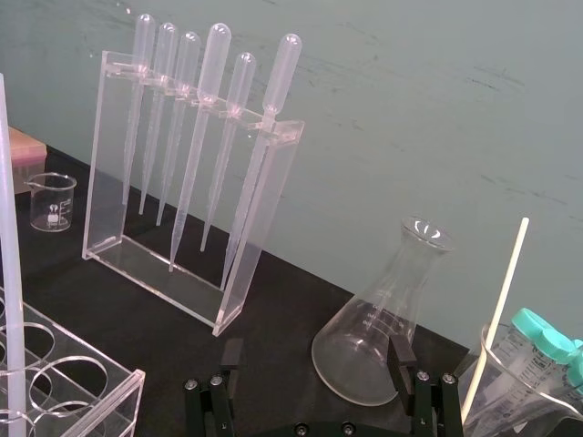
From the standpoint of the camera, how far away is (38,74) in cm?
82.8

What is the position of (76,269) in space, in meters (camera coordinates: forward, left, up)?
(0.325, 0.200, -0.041)

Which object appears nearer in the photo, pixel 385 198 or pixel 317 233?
pixel 385 198

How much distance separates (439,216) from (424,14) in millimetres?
322

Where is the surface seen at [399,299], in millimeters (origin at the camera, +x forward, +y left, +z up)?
(269, -78, -57)

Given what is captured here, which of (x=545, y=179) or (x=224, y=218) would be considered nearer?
(x=545, y=179)

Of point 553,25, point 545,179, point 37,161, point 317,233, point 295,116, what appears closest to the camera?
point 37,161

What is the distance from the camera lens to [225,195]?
0.741m

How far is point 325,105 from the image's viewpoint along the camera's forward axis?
2.076 feet

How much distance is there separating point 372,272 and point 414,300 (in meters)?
0.436

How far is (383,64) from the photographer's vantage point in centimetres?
58.1

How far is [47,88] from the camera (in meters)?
0.832

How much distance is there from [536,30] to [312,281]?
1.561 feet

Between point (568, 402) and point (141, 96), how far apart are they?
1.265ft

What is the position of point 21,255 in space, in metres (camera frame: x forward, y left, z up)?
(0.319, 0.246, -0.028)

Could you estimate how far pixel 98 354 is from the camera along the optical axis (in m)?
0.179

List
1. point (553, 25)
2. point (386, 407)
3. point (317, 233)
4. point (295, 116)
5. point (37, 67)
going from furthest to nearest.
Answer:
point (37, 67)
point (317, 233)
point (295, 116)
point (553, 25)
point (386, 407)

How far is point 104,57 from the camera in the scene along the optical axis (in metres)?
0.266

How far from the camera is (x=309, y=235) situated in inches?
28.44

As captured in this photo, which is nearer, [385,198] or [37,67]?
[385,198]

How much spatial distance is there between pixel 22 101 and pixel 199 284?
85.7 centimetres

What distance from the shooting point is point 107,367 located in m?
0.179

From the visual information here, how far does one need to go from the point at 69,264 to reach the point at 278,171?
0.710 ft
